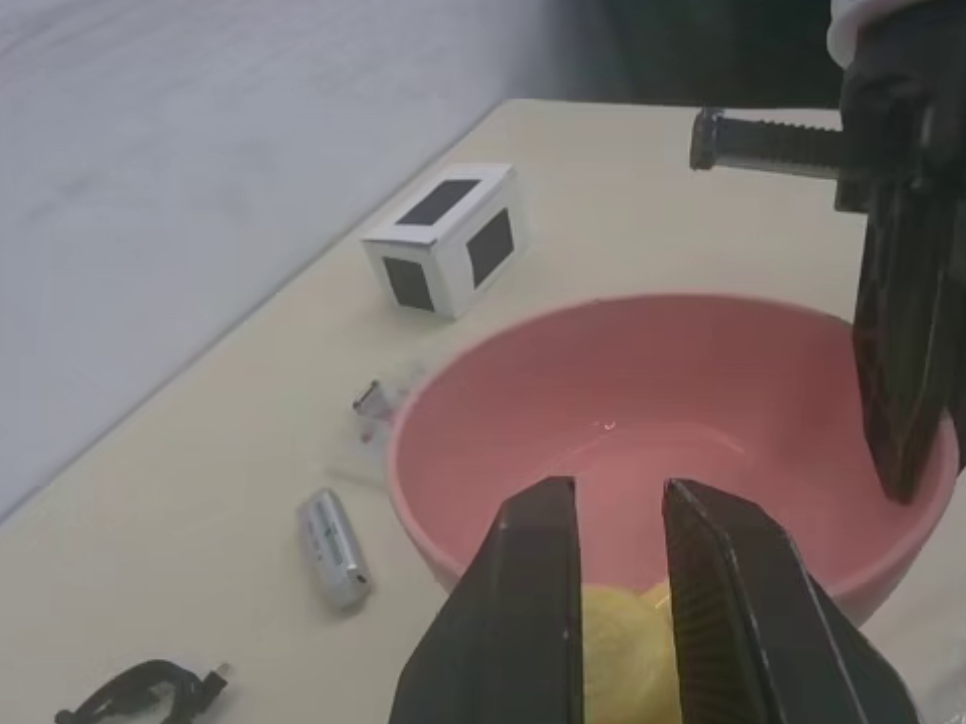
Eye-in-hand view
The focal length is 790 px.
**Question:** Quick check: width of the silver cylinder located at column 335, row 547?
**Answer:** 28 millimeters wide.

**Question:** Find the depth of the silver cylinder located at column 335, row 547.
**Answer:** 383 millimeters from the camera.

